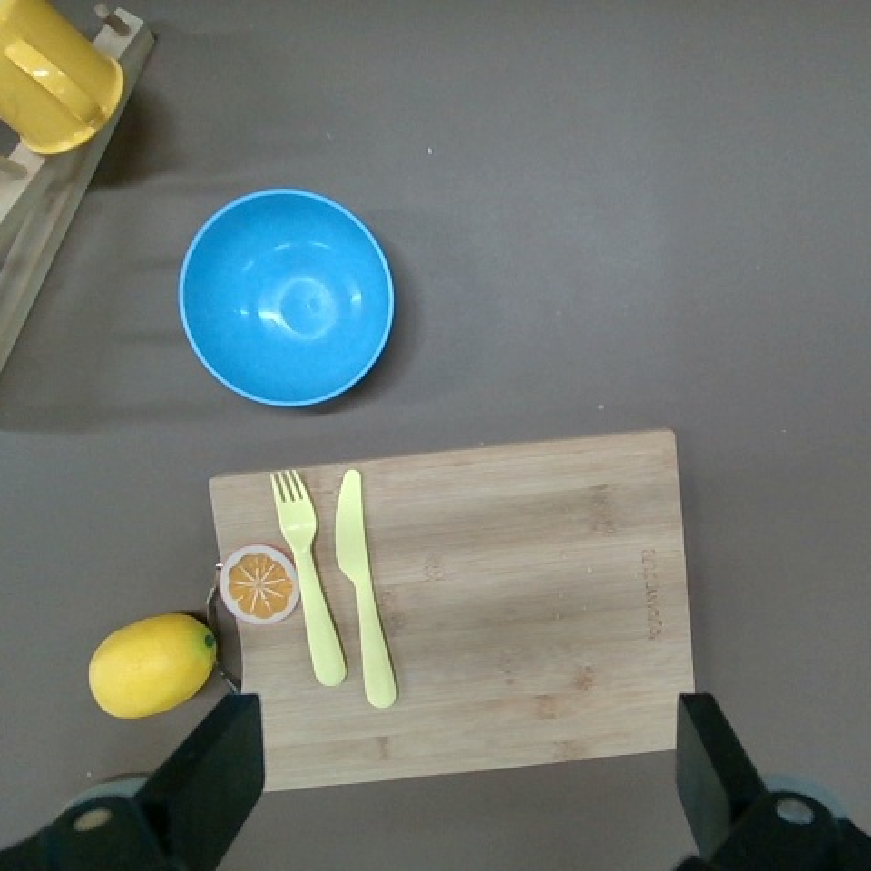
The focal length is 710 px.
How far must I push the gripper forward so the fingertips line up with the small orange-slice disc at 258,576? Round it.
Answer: approx. 33 cm
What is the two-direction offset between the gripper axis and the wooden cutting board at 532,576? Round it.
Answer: right by 2 cm, down by 6 cm
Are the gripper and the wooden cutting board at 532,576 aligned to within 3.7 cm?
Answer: no
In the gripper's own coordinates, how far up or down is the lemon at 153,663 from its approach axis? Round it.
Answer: down by 11 cm
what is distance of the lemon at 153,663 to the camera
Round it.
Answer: approx. 46 cm
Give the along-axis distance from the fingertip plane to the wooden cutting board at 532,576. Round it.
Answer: approx. 33 cm
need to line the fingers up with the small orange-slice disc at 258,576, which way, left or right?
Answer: left
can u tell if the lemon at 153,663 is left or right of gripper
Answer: left
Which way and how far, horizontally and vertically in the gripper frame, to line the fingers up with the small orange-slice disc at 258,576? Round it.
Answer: left by 17 cm, down by 6 cm
